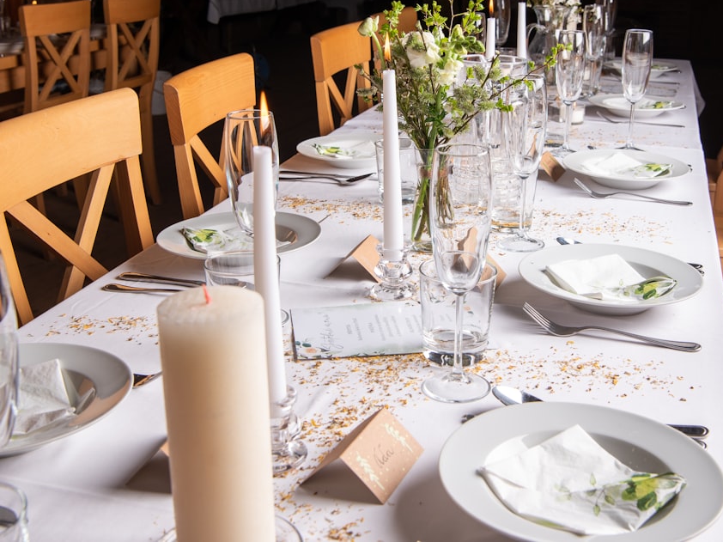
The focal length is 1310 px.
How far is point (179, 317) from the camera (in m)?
0.838
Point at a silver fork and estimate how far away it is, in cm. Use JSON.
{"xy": [579, 329], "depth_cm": 135.2}
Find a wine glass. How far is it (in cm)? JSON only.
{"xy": [460, 249], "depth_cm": 124.3}
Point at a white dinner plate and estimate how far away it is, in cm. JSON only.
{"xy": [630, 256], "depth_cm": 152.0}
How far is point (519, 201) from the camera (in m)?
1.627
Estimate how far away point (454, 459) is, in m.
1.076
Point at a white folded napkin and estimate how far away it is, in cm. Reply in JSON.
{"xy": [579, 485], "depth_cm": 106.3}
